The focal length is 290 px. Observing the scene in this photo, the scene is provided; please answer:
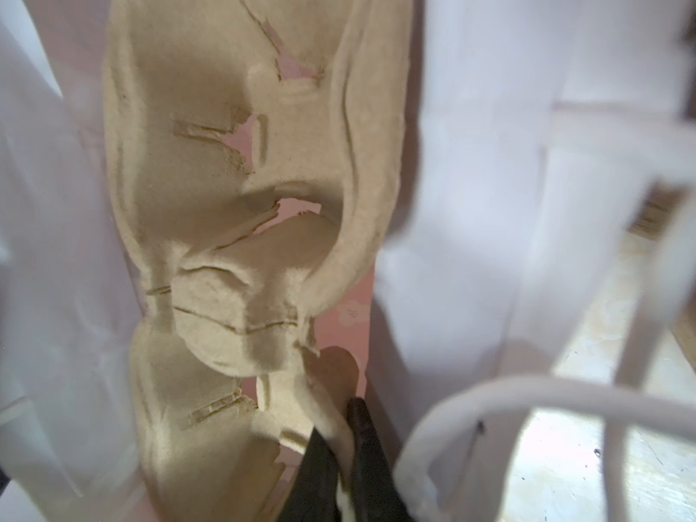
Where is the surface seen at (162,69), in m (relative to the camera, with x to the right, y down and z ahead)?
(-0.062, -0.059, 0.094)

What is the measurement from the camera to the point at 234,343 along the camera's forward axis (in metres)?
0.083

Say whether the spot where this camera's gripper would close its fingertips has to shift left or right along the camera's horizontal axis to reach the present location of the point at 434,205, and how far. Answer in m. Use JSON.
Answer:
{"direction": "right", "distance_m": 0.020}

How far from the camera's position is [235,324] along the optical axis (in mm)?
82

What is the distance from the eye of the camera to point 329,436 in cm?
7.7

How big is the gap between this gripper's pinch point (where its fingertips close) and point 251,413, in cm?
5.5

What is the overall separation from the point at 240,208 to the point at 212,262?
3.5cm

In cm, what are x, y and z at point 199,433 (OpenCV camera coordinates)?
(-5.9, 6.4, 11.8)

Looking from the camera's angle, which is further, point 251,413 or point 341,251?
point 251,413

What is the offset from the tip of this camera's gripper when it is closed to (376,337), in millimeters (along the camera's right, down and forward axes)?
(10, -25, -3)

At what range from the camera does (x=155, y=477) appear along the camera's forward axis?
0.363 feet

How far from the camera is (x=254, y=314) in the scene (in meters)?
0.082

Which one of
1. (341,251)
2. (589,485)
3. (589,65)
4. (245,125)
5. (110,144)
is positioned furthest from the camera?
(589,485)

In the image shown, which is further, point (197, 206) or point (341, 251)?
point (197, 206)

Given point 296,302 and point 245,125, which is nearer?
point 296,302

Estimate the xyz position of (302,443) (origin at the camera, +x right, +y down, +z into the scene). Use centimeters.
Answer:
(-1.6, 5.8, 10.1)

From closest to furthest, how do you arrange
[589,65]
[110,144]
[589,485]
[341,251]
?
[589,65] < [341,251] < [110,144] < [589,485]

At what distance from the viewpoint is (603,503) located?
0.719 feet

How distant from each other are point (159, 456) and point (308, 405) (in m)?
0.073

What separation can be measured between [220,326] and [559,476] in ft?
0.943

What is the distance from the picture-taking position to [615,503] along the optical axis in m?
0.212

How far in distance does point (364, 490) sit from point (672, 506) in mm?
270

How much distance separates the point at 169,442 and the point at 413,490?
96mm

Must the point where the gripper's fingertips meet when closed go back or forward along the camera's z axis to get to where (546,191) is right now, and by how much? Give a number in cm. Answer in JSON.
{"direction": "back", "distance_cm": 4.4}

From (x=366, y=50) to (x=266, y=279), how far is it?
58mm

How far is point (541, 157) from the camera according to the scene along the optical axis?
52 millimetres

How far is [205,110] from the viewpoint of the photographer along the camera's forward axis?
4.12 inches
